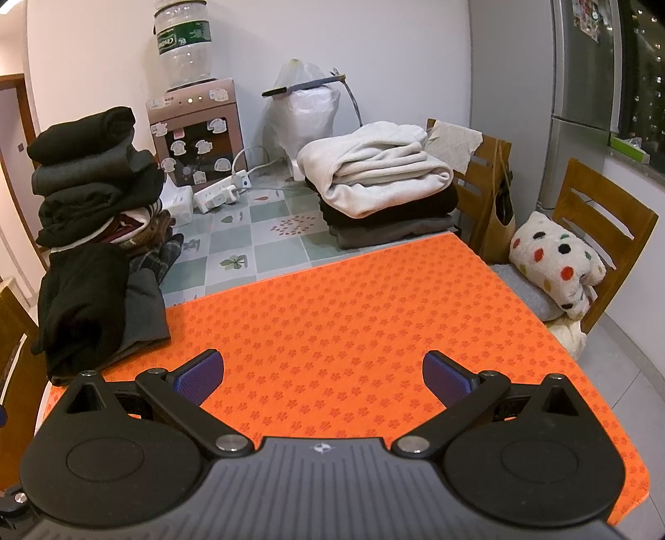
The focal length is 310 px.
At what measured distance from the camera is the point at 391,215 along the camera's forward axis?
1.887 ft

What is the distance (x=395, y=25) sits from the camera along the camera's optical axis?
926 mm

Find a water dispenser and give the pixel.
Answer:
(195, 125)

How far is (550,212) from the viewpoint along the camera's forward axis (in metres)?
1.014

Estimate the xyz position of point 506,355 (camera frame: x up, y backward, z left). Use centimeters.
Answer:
(-10.1, -36.5, -24.6)

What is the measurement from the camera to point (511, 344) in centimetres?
37.7

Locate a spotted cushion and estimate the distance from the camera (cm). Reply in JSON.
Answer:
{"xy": [557, 266], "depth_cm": 70.6}

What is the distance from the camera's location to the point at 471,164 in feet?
3.491

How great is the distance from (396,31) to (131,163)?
115.1 centimetres

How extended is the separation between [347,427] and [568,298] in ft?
2.523

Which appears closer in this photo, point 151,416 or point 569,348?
point 151,416

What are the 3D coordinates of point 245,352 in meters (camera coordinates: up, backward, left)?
(-0.097, -0.412, 0.111)

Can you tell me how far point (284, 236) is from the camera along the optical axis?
659 millimetres

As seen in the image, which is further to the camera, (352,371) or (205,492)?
(352,371)

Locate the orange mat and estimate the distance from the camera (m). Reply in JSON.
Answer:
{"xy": [353, 311], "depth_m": 0.462}

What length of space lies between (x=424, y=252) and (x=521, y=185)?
943 millimetres

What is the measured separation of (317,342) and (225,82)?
2.605ft

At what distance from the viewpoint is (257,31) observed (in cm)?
83.1

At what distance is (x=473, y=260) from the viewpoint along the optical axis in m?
0.540

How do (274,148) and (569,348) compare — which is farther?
(274,148)
